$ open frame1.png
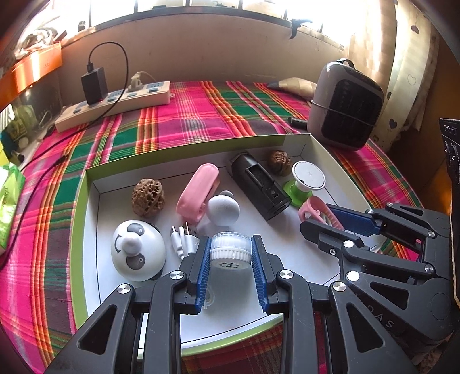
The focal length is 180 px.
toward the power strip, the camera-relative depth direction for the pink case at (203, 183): farther
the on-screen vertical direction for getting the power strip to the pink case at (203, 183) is down
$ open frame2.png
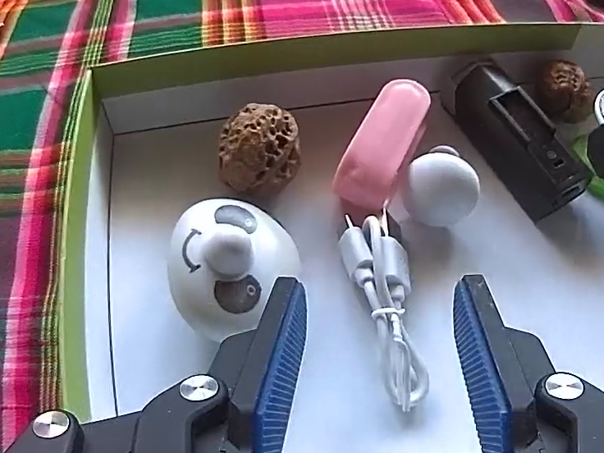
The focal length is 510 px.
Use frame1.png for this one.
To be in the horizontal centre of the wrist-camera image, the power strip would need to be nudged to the right.
